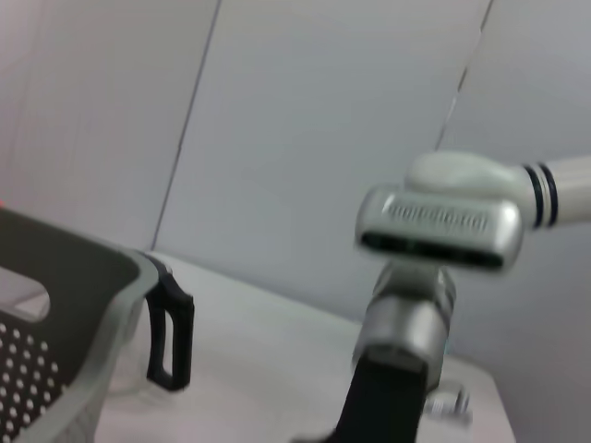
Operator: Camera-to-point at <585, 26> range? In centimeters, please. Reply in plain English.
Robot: Relative to the camera, the point at <585, 26> sits at a depth of 79.4 cm.
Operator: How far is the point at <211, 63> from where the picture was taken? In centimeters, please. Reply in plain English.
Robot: The z-distance from the camera to the point at <211, 63> is 88.5 cm.
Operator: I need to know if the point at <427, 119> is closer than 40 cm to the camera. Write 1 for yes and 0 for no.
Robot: 0
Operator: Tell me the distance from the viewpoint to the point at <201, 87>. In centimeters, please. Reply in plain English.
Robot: The point at <201, 87> appears at a camera distance of 89.5 cm.
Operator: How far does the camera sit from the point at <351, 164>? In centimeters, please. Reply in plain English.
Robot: From the viewpoint of this photo, the point at <351, 164> is 88.1 cm away.
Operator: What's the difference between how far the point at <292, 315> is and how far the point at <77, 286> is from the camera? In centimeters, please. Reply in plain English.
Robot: How much farther the point at <292, 315> is than the point at <77, 286> from the camera: 52.2 cm.
